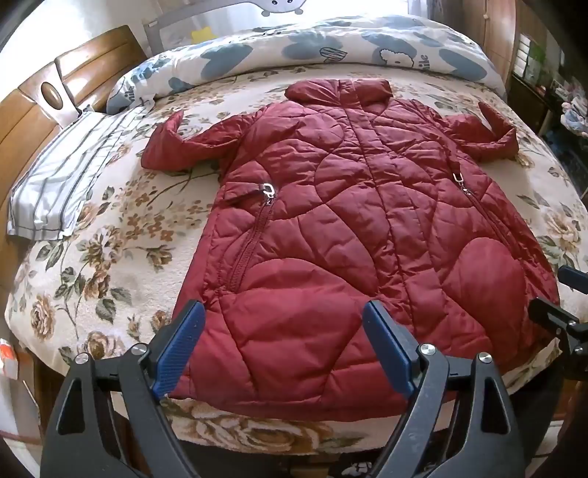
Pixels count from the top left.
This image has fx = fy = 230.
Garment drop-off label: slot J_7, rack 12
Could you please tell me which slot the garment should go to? Slot J_7.
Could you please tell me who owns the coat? Sorry, the photo can't show that.
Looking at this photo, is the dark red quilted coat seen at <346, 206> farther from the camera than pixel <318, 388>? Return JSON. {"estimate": true}
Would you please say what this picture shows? A dark red quilted coat is spread out on a bed with a floral cover, with black and blue gripper parts in the foreground.
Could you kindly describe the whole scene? A dark red quilted coat lies with its sleeves spread on a bed covered in a floral bedspread. A blue-and-white patterned duvet is folded along the far side, and a striped pillow rests by the brown headboard on the left. Black gripper parts with blue tips reach in from the bottom and right edges.
